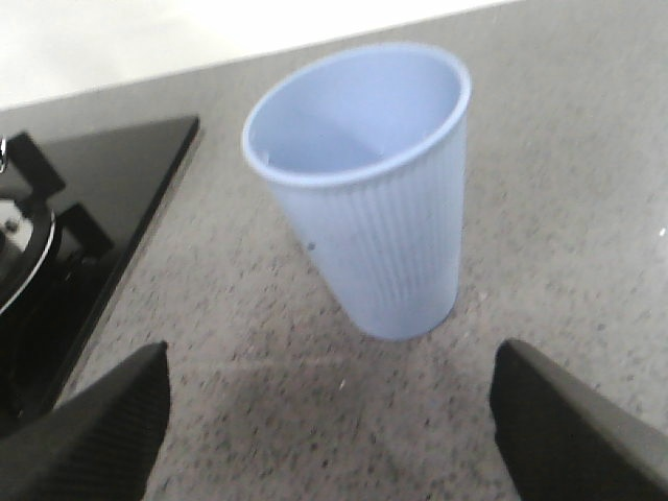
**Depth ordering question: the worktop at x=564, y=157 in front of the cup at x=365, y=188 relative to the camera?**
No.

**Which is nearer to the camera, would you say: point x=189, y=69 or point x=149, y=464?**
Point x=149, y=464.

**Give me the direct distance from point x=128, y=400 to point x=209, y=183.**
0.302 m.

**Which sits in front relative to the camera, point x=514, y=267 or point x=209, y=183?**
Point x=514, y=267.

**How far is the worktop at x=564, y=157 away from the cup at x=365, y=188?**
0.184 m.

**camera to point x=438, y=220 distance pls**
0.185 m.

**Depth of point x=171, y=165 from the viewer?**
0.393 m.

